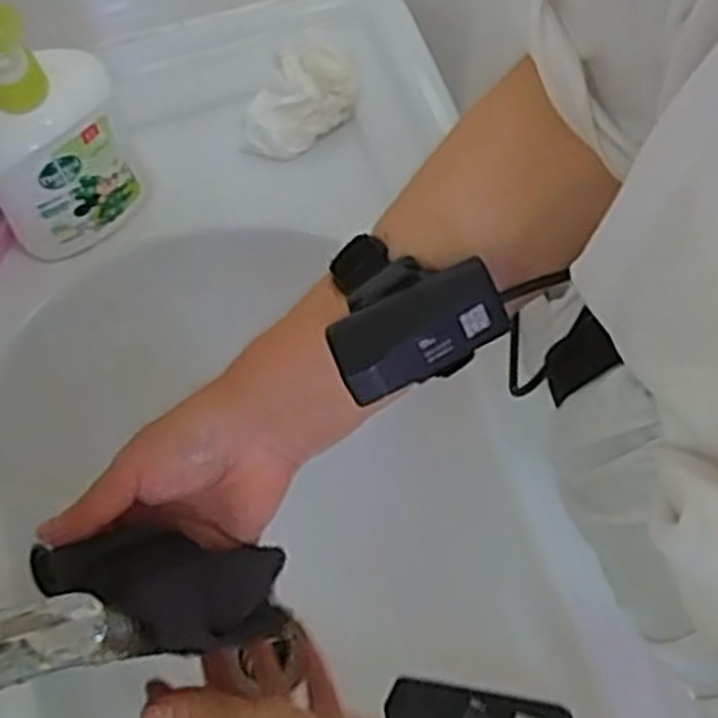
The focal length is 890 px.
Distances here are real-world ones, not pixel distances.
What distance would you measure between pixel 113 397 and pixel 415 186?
0.915ft

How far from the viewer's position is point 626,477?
0.37 m

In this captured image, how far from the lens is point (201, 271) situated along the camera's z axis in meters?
0.59

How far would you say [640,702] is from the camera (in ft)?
1.38

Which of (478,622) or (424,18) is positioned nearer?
(478,622)

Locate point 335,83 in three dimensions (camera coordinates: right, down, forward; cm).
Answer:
(-1.5, -18.4, 59.7)

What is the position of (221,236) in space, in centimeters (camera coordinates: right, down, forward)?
(-9.0, -8.1, 59.4)

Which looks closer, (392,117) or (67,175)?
(67,175)

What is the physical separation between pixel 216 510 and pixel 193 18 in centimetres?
36.5

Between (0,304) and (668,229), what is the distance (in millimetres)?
489

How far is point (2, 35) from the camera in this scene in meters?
0.43

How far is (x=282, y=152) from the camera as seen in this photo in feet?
1.97

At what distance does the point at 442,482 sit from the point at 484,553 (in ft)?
0.15

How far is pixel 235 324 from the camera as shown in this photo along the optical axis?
0.59 metres

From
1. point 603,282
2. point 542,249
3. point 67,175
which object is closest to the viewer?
point 603,282

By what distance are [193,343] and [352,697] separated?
249mm

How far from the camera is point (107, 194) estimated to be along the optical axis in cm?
55.5

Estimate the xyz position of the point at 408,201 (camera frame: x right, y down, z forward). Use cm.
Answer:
(2.2, -6.8, 38.3)

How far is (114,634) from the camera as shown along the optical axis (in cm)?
36.5

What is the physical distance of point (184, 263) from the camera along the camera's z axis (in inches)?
23.16

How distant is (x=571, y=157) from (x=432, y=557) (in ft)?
0.77

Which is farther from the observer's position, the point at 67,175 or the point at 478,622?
the point at 67,175

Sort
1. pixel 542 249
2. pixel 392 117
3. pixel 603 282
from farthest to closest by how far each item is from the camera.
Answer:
pixel 392 117
pixel 542 249
pixel 603 282
